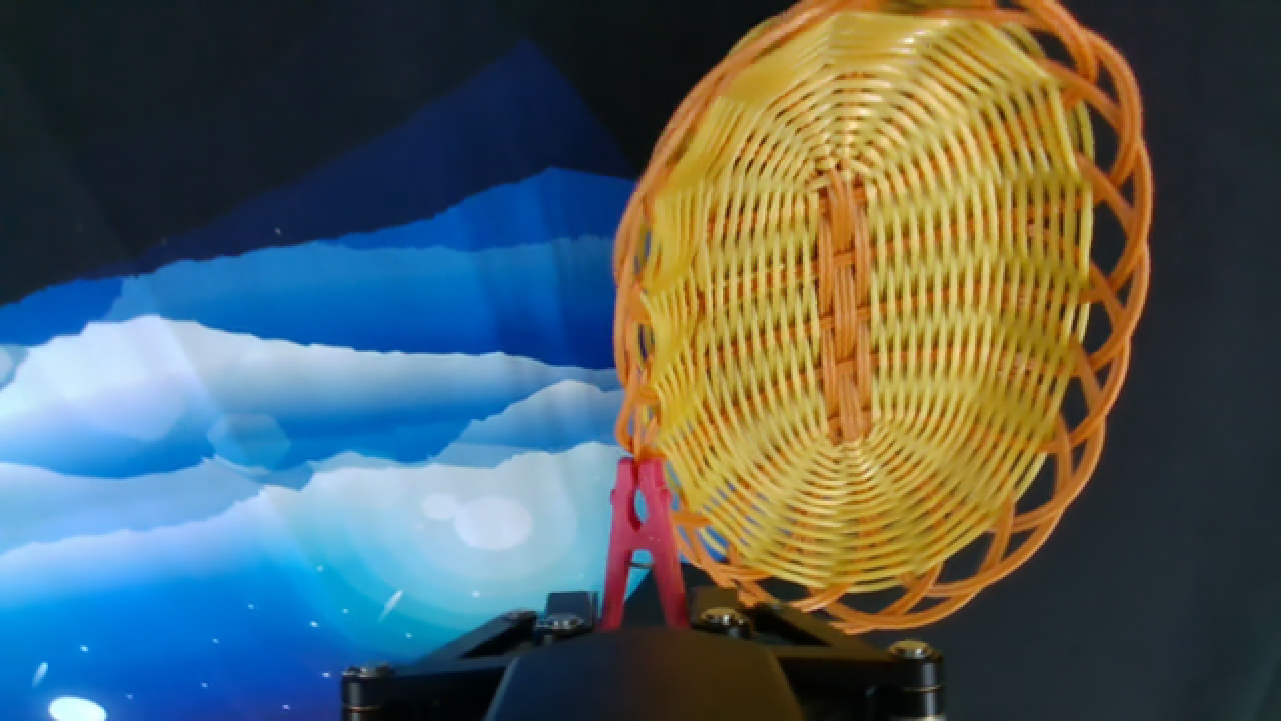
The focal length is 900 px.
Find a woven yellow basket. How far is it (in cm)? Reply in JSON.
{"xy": [879, 301], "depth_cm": 28.5}
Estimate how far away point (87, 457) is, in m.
0.311
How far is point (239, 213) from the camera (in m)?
0.262
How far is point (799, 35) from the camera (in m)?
0.219
